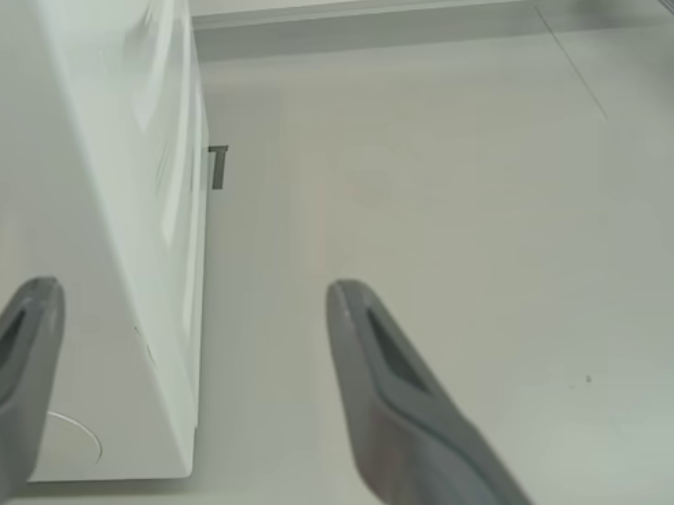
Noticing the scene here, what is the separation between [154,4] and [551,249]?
16.05 inches

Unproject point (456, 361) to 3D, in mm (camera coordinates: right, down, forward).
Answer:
(86, 84, 559)

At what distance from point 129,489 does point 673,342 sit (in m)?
0.42

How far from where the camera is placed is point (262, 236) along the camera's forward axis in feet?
2.14

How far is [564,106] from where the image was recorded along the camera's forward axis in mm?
812

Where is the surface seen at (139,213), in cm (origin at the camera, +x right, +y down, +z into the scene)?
(-9.9, -1.9, 32.9)

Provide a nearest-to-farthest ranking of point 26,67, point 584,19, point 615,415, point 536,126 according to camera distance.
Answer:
point 26,67 → point 615,415 → point 536,126 → point 584,19

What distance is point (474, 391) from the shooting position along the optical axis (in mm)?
542

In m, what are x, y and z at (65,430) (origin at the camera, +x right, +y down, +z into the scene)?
(-0.160, 0.107, 0.380)

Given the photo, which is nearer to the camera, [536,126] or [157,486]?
[157,486]

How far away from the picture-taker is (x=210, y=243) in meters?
0.64

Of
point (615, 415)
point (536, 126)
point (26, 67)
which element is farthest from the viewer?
point (536, 126)

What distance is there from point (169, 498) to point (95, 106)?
309mm

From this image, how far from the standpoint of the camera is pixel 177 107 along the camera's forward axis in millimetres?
489

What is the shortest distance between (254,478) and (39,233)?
0.27 m

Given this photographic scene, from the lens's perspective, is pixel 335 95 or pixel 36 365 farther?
pixel 335 95

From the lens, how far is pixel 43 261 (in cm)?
28.1

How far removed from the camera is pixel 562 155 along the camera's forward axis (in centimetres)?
74.7

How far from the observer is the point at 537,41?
2.986ft

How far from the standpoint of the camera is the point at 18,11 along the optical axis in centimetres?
19.9

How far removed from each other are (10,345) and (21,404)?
10 millimetres

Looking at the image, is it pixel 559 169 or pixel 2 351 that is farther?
pixel 559 169

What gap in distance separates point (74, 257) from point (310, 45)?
689 millimetres
